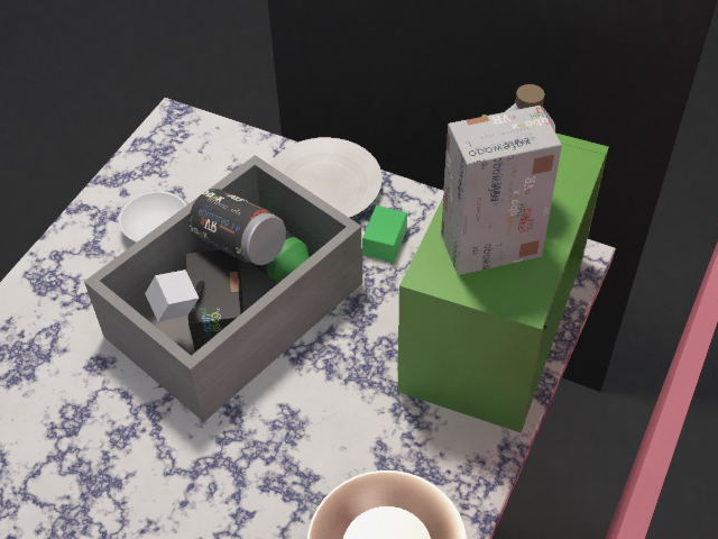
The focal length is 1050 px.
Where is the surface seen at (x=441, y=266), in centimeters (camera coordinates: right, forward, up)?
(9.4, 119.5, 0.3)

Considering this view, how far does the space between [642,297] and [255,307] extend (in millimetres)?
1496

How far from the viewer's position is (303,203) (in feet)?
4.642

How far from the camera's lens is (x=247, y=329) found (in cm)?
128.6

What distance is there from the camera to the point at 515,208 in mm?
1121

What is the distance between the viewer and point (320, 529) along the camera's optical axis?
1.214 meters

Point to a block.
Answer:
[172,295]

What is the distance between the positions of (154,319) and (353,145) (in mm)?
414

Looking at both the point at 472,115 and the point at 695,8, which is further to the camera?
the point at 472,115

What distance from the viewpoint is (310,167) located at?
63.06 inches

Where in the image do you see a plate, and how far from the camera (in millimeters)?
[332,172], 1595 millimeters

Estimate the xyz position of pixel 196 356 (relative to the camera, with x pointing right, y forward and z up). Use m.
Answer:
(-0.193, 1.244, -0.103)

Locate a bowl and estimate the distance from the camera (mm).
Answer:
[148,212], 1545 mm

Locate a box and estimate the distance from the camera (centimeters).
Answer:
[214, 293], 136.3 centimeters

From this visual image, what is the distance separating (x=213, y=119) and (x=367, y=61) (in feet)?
1.310

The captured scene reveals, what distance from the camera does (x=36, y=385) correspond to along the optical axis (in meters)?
1.366

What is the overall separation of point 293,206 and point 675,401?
0.672 metres

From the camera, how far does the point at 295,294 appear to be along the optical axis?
1.332 m

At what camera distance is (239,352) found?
130.0 centimetres

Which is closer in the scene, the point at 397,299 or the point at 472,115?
the point at 397,299
